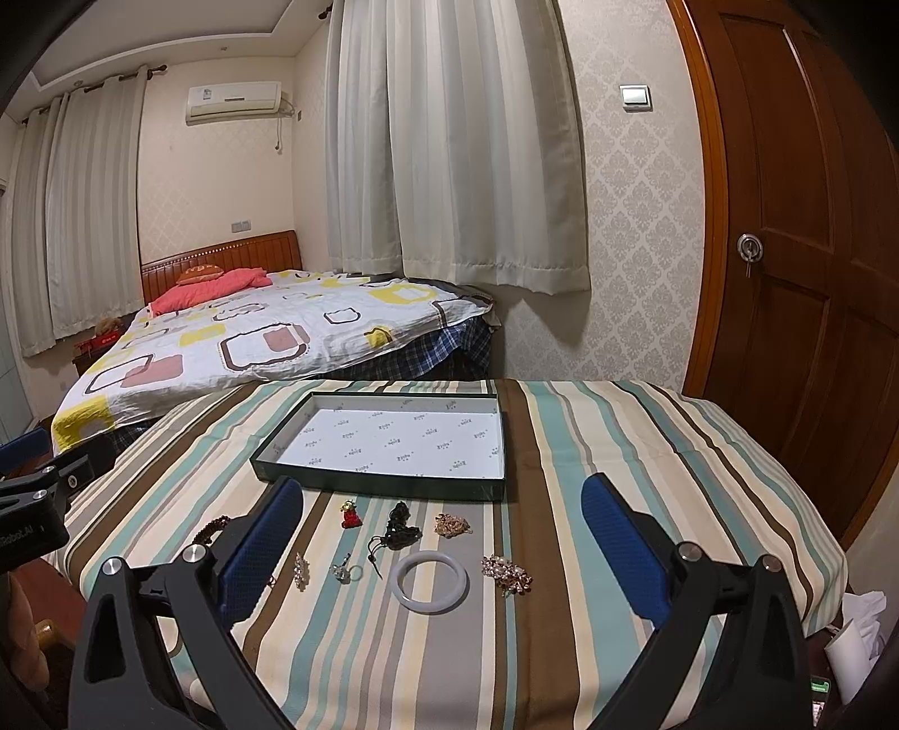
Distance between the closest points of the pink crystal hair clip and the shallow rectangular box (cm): 8.1
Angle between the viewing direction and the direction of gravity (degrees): 68
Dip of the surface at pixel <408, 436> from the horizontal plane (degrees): 1
